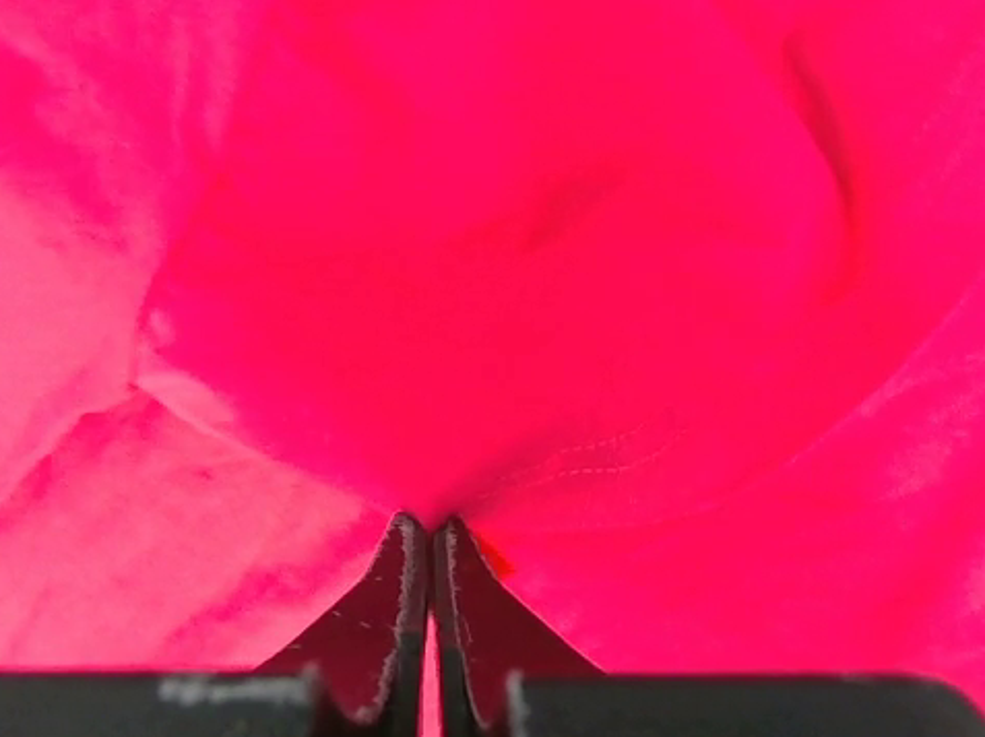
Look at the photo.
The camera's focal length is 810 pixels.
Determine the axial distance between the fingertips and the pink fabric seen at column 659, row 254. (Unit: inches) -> Estimated 2.0 inches.
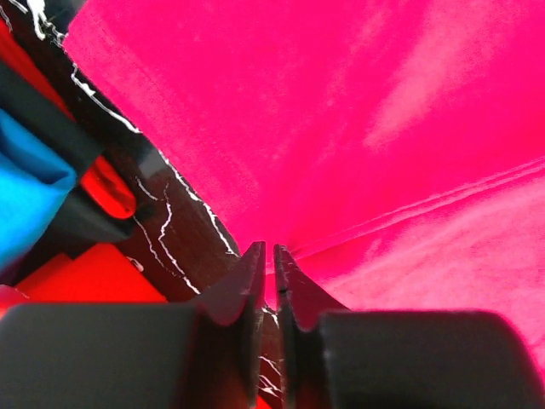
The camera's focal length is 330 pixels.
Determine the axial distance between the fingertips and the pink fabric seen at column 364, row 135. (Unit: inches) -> Estimated 1.1 inches.
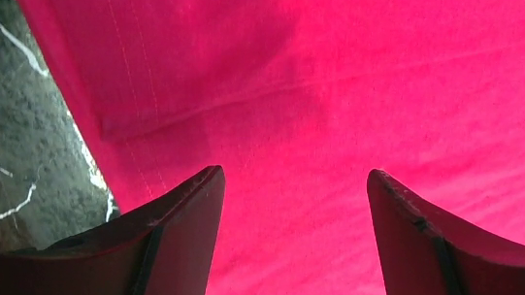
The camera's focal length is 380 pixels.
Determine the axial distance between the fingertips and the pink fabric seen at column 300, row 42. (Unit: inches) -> Estimated 1.6 inches.
